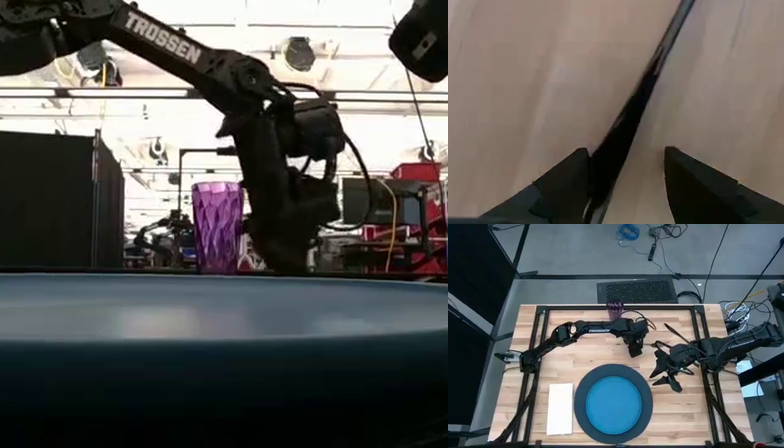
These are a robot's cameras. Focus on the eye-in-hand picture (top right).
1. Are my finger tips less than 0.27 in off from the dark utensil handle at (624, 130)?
No
